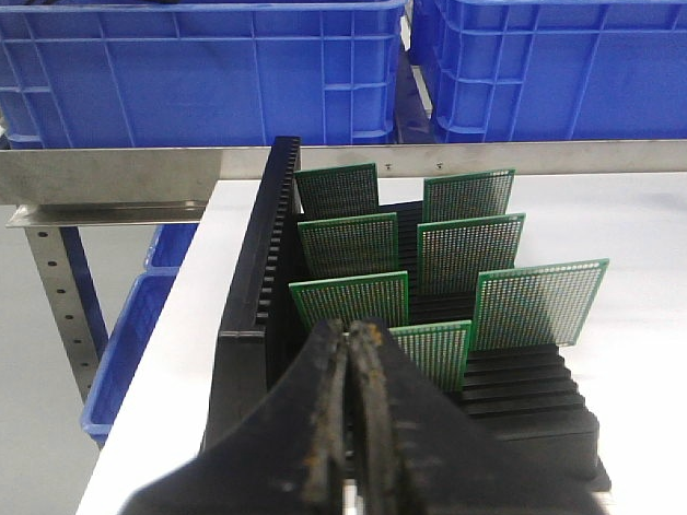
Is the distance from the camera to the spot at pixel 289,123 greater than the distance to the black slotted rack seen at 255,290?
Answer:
Yes.
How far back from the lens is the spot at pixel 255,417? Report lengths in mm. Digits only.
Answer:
82
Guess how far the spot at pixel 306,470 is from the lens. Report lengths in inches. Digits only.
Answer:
2.5
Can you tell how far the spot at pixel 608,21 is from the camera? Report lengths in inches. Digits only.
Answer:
19.6
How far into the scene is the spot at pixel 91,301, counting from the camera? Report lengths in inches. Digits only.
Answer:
33.8
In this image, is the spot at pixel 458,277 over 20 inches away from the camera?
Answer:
No.
